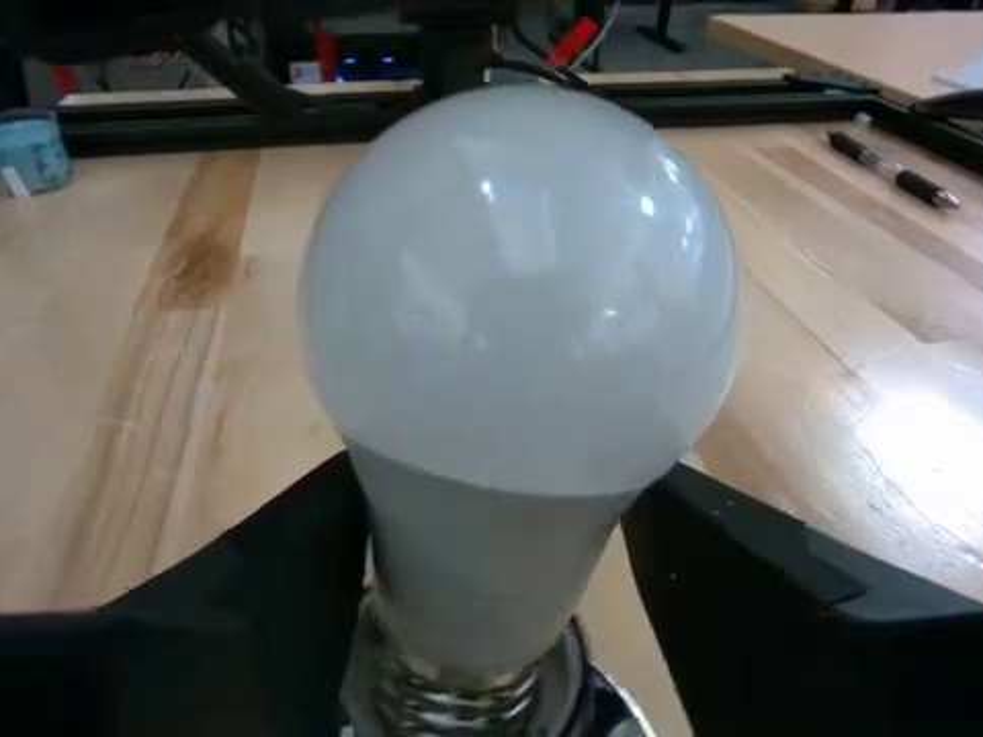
As shown by the wrist cam, the gripper reaches the smooth white frosted pear-shaped lightbulb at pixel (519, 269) in aim by moving up.
The smooth white frosted pear-shaped lightbulb lies at roughly 6 centimetres from the camera.
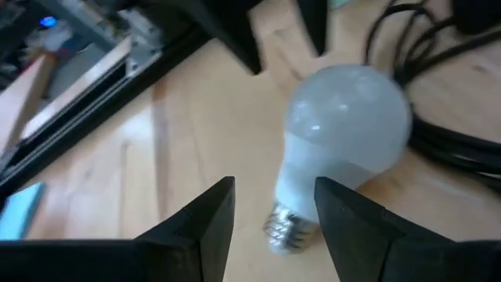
As shown by the wrist cam, the gripper reaches the bulb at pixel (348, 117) in aim by moving up.
The bulb lies at roughly 10 centimetres from the camera.
